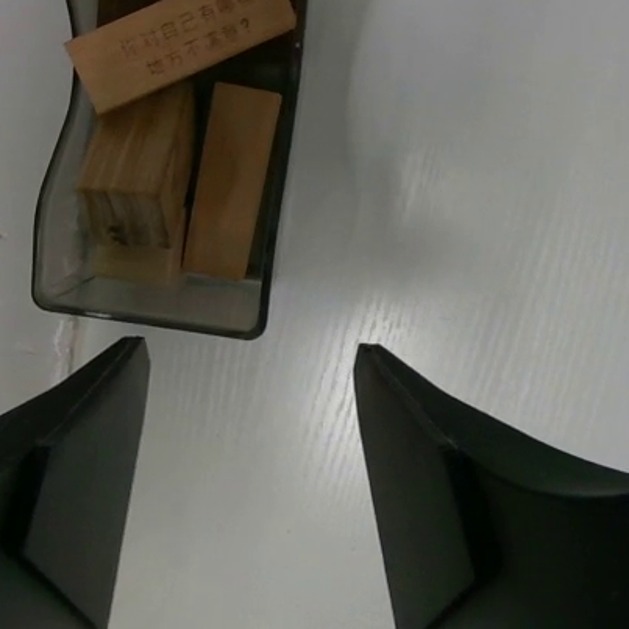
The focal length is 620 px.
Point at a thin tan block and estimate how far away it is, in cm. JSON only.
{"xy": [242, 111], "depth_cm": 22.6}
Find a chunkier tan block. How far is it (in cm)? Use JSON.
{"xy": [139, 55], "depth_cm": 19.6}
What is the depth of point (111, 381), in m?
0.12
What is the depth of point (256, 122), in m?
0.23
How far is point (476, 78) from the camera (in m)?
0.23
